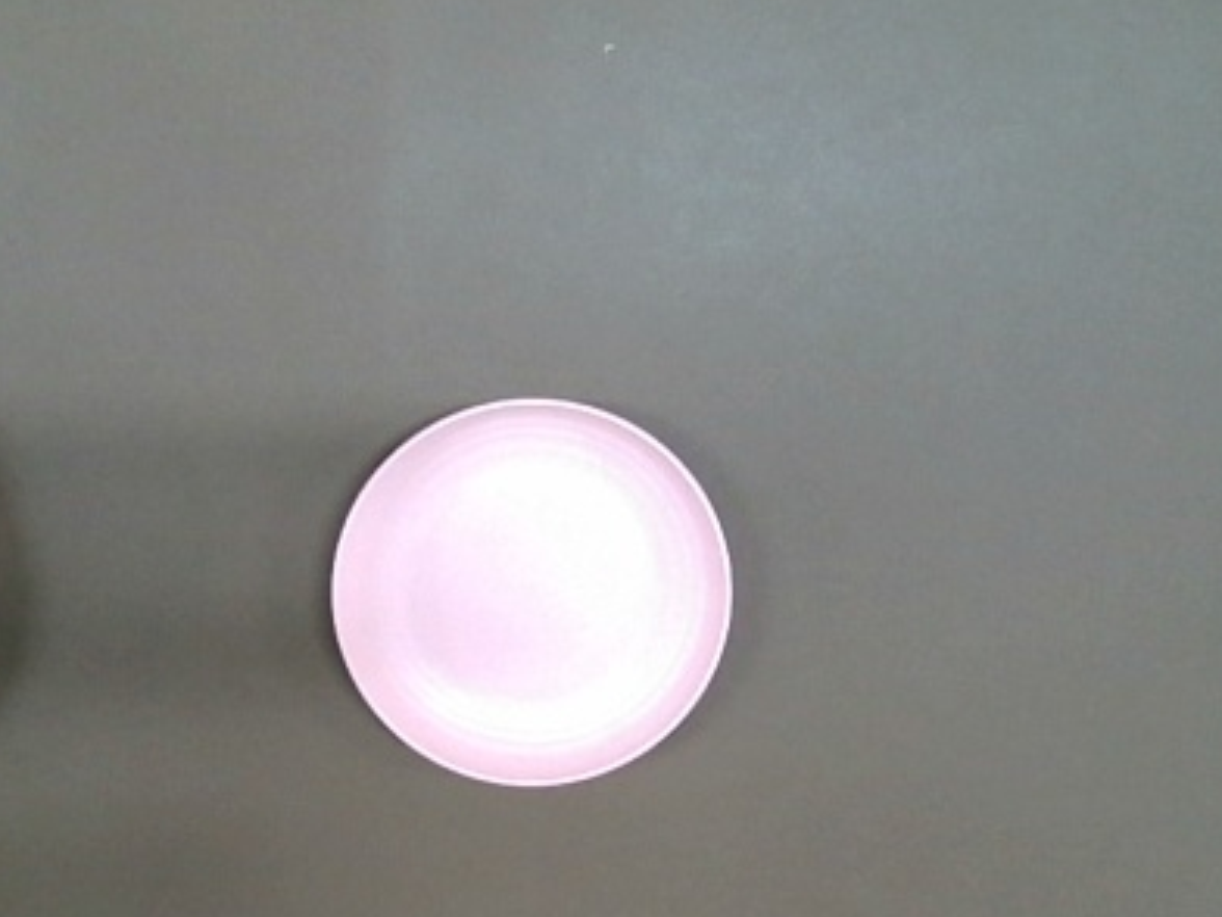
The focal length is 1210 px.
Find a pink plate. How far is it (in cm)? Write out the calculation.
Pixel: (531, 562)
Edge pixels: (335, 592), (731, 592)
Span in pixels = 731 - 335 = 396 px
Real span ≈ 19.4 cm
Depth = focal length × real span / span in pixels = 1210 × 19.4 / 396 = 59.3 cm
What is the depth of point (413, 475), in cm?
58.6
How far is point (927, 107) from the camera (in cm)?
56.9
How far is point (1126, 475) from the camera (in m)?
0.599
